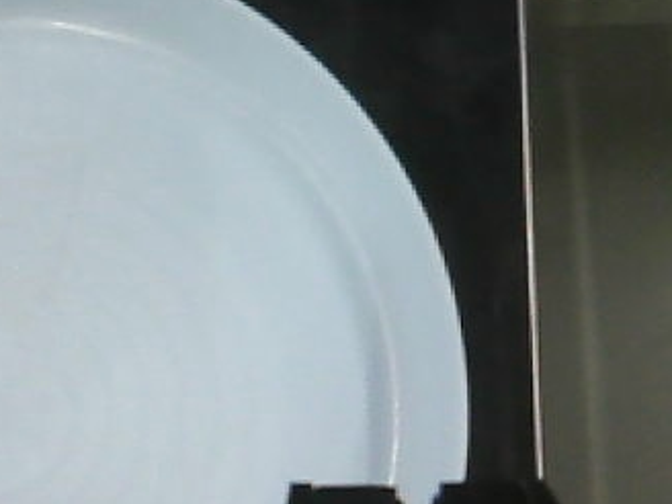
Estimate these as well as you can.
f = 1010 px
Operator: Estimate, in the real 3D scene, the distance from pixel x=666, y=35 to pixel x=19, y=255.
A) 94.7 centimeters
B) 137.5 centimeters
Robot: A
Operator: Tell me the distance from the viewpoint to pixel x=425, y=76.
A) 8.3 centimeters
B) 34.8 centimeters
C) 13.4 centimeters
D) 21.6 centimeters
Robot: D
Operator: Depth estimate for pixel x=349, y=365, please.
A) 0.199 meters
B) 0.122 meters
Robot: A
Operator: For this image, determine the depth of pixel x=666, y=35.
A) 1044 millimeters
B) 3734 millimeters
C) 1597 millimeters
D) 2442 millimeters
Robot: A
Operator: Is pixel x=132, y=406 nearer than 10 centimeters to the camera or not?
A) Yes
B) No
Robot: B
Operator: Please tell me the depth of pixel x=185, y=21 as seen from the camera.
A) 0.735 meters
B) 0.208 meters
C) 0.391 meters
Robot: B
